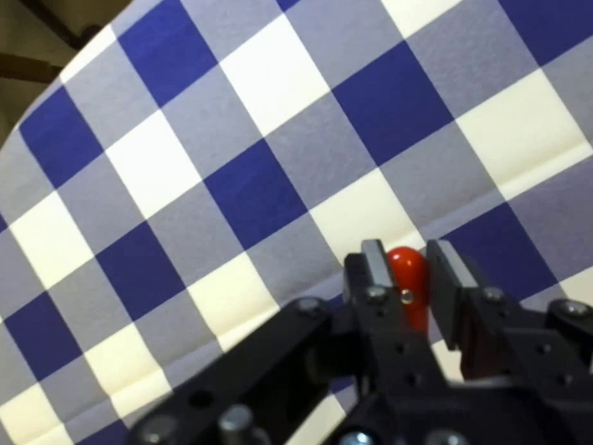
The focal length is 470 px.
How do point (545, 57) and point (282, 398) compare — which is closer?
point (282, 398)

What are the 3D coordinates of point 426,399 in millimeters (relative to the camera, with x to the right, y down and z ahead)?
(23, 31, 81)

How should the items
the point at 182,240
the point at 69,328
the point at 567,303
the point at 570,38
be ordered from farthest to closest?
the point at 69,328, the point at 182,240, the point at 570,38, the point at 567,303

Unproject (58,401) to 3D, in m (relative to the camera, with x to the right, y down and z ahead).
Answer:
(-0.145, 0.110, 0.295)

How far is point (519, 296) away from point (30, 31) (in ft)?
3.996

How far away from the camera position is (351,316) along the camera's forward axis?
0.408 feet

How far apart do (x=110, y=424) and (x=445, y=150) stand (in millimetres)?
248

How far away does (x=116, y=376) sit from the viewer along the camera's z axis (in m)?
0.280

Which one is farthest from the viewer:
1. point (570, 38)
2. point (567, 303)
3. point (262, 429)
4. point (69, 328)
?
point (69, 328)

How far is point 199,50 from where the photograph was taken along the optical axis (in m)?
0.235

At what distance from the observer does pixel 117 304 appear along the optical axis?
0.272 metres

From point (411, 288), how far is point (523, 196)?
0.086m

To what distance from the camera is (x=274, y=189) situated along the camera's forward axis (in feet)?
0.773

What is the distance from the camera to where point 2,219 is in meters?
0.285

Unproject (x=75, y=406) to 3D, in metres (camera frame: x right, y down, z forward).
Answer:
(-0.134, 0.112, 0.292)

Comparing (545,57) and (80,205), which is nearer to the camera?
(545,57)

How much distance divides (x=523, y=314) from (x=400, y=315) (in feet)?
0.110

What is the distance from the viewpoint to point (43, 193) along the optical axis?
0.274 meters

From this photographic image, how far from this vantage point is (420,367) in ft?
0.297

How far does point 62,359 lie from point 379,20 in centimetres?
26.0

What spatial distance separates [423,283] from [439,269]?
0.046ft

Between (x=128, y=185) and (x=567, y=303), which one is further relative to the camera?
(x=128, y=185)

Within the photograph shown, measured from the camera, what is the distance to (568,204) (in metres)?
0.198
